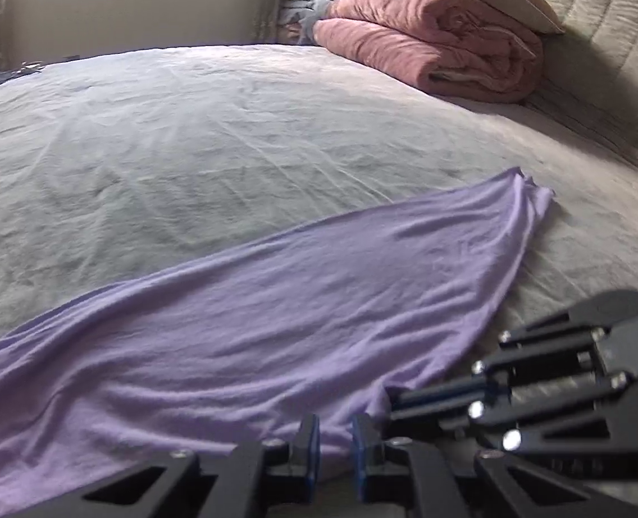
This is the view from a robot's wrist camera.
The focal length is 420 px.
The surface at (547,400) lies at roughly 14cm from the camera.
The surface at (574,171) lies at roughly 70cm from the camera.
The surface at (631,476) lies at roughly 10cm from the camera.
